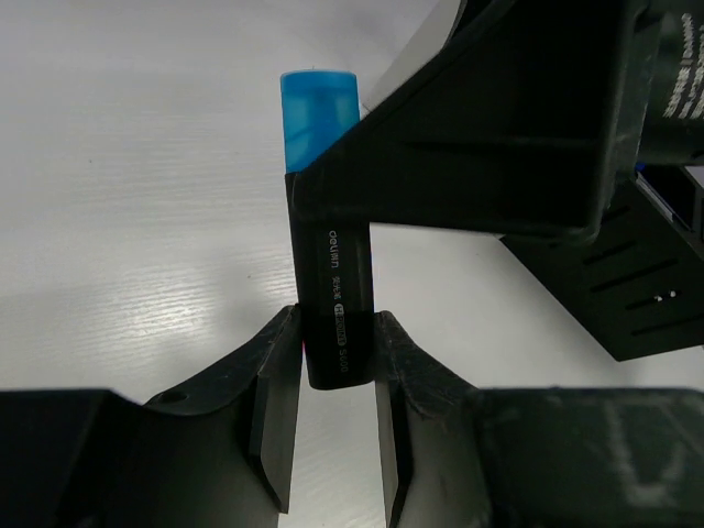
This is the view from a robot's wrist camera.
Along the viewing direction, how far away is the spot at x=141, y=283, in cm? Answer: Approximately 24.9 cm.
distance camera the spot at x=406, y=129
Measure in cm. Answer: Approximately 11.8 cm.
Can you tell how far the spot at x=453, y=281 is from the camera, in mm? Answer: Approximately 377 mm.
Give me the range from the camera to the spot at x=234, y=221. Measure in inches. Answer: Approximately 11.5 in.
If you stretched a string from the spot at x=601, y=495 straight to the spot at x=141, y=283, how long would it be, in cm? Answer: Approximately 26.1 cm.
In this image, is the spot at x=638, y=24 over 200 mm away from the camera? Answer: No.
